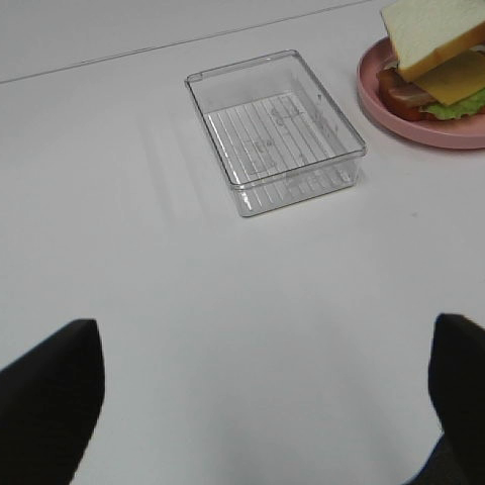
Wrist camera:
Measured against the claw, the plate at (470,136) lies right.
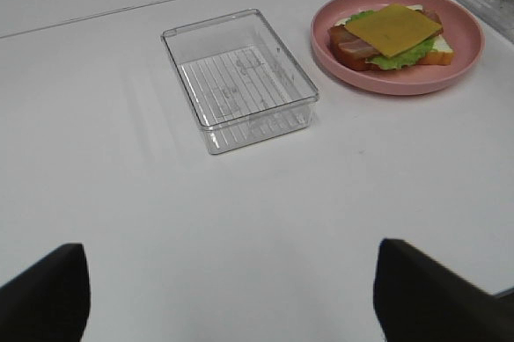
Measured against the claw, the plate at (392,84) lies right.
